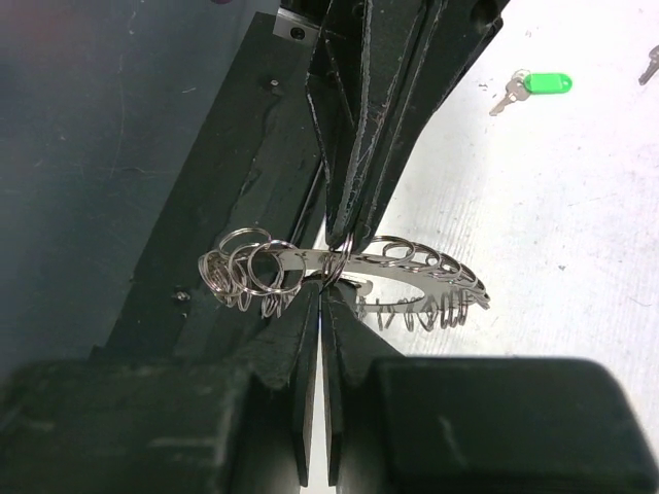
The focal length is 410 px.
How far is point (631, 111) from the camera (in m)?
0.40
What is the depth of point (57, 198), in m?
0.42
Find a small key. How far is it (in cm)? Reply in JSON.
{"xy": [516, 92], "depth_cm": 41.2}
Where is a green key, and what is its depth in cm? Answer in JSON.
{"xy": [554, 82], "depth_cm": 40.7}
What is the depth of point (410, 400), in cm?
3.2
